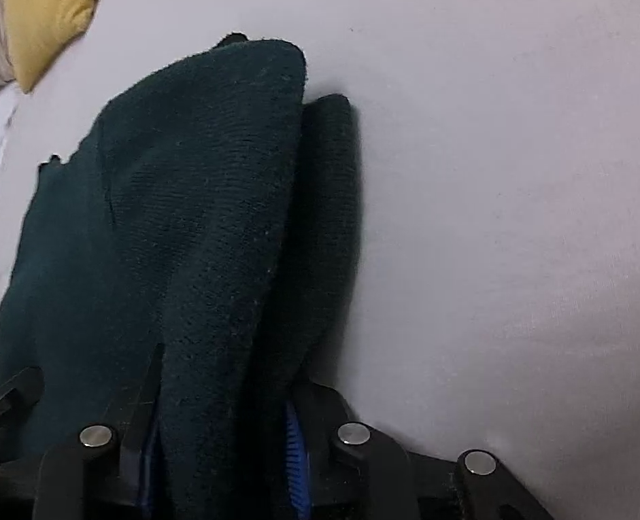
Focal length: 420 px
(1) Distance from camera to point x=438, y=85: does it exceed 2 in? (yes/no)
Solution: Yes.
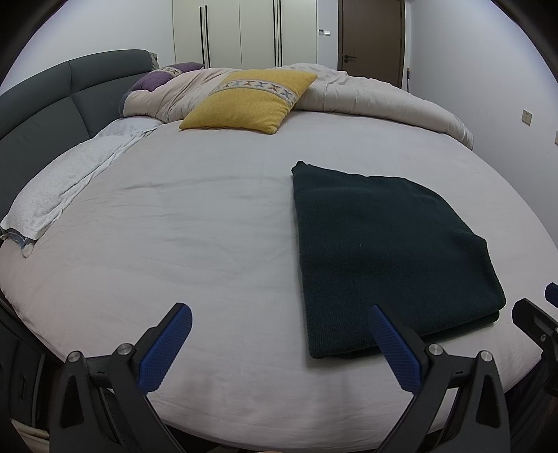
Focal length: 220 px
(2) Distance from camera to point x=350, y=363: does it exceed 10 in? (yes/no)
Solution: No.
